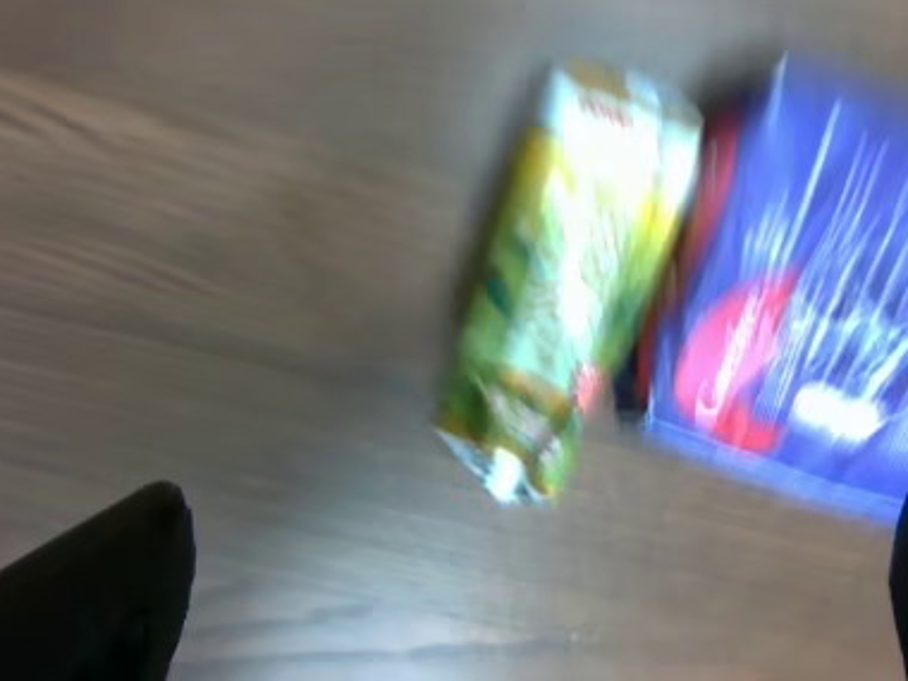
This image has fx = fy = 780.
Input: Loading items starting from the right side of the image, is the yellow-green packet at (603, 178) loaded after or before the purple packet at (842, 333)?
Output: after
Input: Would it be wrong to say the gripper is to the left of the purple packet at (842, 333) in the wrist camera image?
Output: no
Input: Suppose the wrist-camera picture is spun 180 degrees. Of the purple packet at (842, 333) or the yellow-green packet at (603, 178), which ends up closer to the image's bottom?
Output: the yellow-green packet
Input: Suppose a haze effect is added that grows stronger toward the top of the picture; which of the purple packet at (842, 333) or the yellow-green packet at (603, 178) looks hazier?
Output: the yellow-green packet
